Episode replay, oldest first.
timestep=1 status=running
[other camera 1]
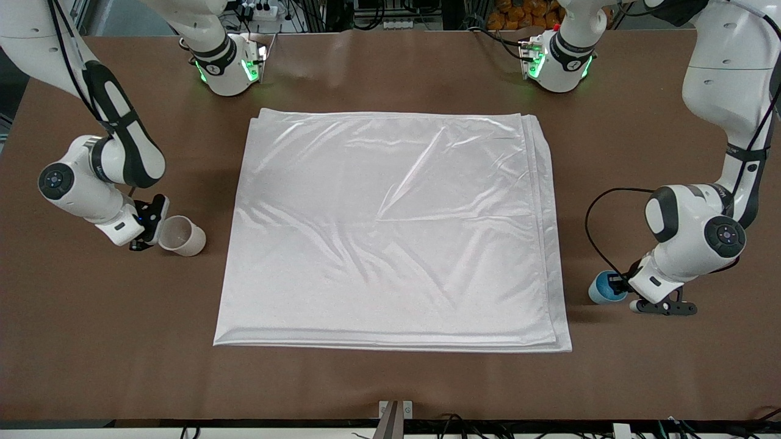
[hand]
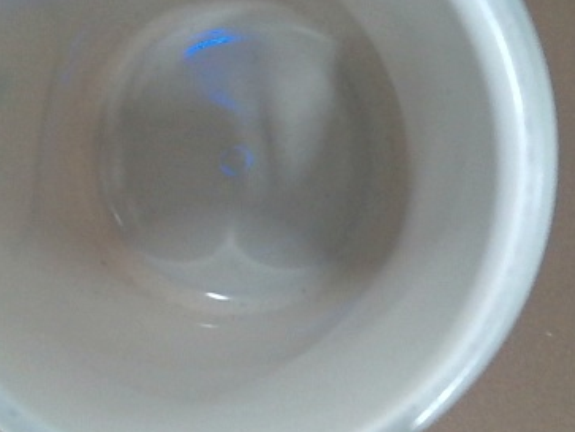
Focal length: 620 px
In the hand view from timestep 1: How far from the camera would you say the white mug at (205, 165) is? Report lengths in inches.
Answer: The depth is 6.6 inches.
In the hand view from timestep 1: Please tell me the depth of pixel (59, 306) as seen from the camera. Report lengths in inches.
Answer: It's 4.6 inches away.
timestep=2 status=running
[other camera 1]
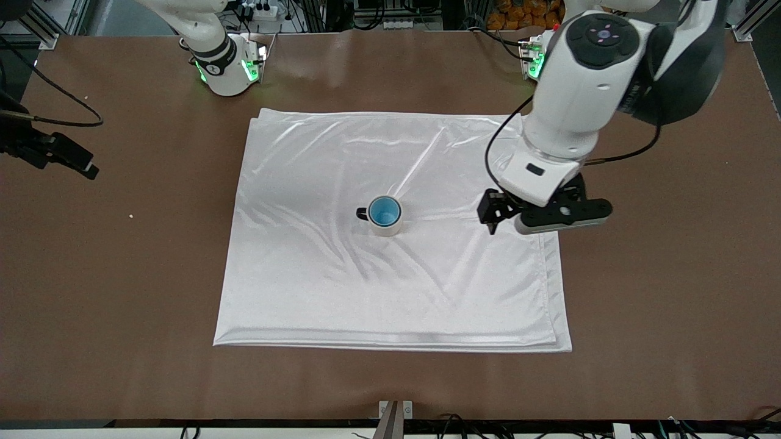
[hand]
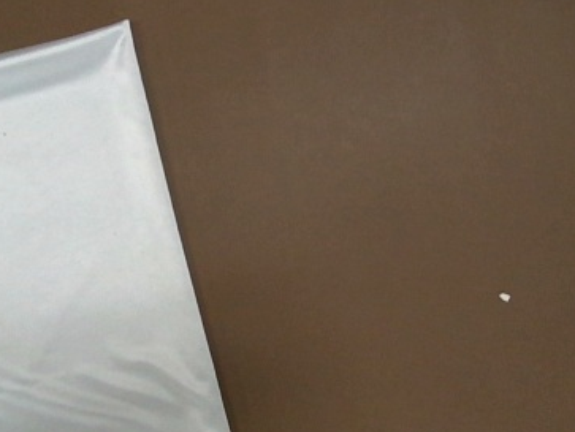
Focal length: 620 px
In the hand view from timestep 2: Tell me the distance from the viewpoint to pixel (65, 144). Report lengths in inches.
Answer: 23.8 inches, roughly.
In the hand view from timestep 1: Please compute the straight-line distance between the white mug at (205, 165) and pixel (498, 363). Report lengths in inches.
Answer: I'd say 3.9 inches.
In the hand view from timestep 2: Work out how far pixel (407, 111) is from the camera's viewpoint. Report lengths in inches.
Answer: I'd say 24.1 inches.
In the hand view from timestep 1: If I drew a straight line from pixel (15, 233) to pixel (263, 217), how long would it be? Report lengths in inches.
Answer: Around 2.8 inches.
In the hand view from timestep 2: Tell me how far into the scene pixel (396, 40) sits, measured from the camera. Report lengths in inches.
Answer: That's 24.0 inches.
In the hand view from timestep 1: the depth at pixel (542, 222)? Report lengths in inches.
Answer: Pixel (542, 222) sits about 3.4 inches away.
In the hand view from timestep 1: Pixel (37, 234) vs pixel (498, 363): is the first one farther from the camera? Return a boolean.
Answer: False
